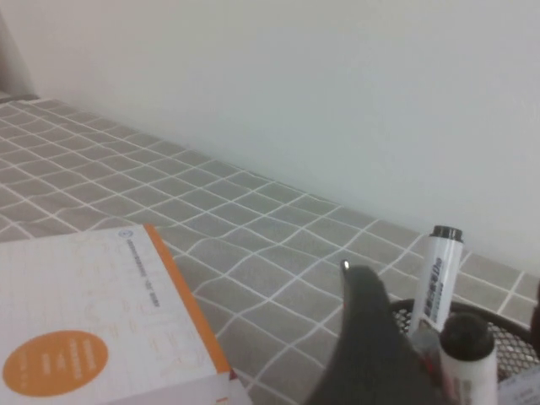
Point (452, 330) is 14.5 cm above the table.
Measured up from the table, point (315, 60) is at 15.2 cm.
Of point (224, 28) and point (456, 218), point (224, 28) is higher.
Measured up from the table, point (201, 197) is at 0.0 cm.
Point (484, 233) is 2.0 cm above the table.
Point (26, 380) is 3.8 cm above the table.
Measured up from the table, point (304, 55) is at 15.4 cm.
